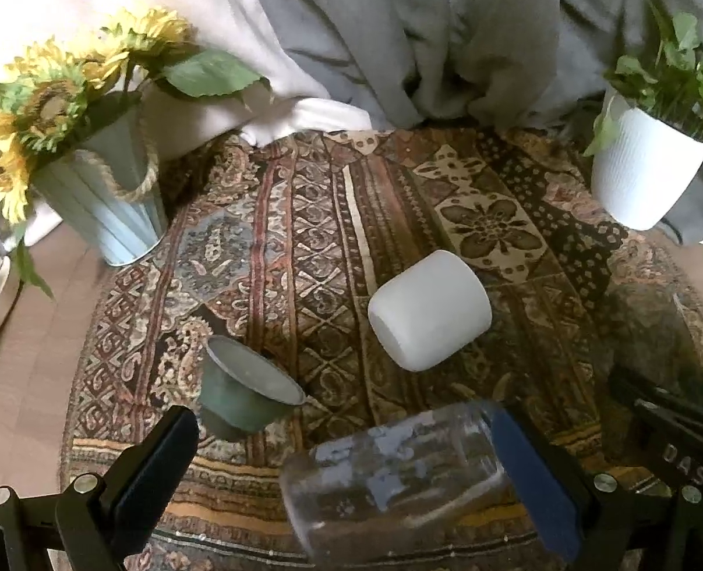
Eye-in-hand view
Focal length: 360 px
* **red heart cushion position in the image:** can't see any red heart cushion
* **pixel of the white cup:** (431, 310)
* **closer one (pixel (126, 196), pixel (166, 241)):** pixel (126, 196)
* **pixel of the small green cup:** (244, 394)
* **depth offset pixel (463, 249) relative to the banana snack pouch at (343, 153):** not in the image
